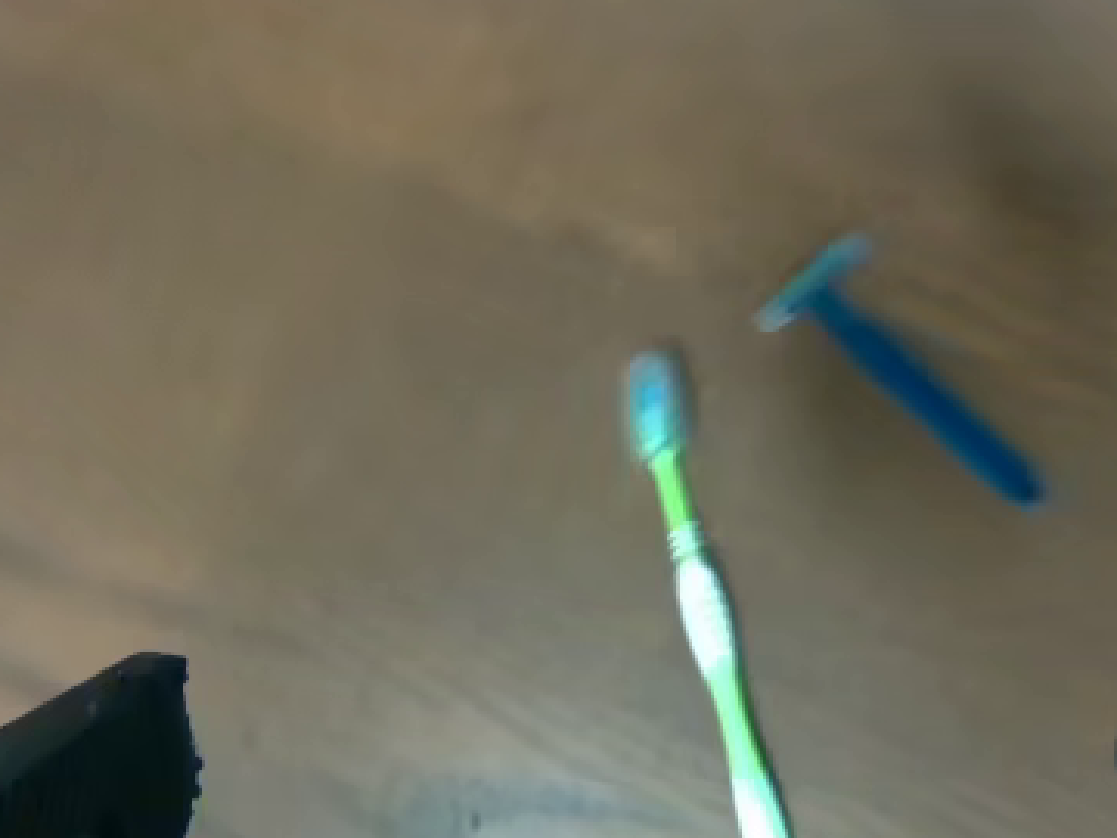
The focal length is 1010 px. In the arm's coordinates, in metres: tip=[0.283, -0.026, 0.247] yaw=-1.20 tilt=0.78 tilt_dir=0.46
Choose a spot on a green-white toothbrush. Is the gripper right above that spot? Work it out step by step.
Green-white toothbrush: at (653, 380)
Going straight down, the gripper lands at: (695, 688)
Error right in the picture ~ -0.016 m
Error up in the picture ~ 0.109 m
Picture right, in the arm's axes = (cos(yaw), sin(yaw)) = (cos(-1.20), sin(-1.20)) = (0.362, -0.932)
Picture up, in the arm's axes = (-sin(yaw), cos(yaw)) = (0.932, 0.362)
Move = error right * picture right + error up * picture up = -0.016 * (0.362, -0.932) + 0.109 * (0.932, 0.362) = (0.096, 0.054) m
Goal = tip + move = (0.283, -0.026) + (0.096, 0.054) = (0.379, 0.028) m
Length of the move = sqrt(0.096**2 + 0.054**2) = 0.110 m
Lined up (within 0.02 m)? 0.110 >= 0.02, so no
